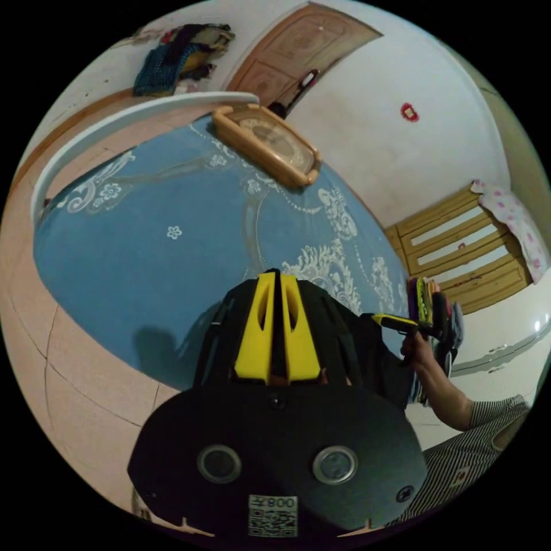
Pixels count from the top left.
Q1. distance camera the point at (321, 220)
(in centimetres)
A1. ~60.9 cm

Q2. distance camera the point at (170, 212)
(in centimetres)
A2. ~27.8 cm

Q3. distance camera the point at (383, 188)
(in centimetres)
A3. ~230.3 cm

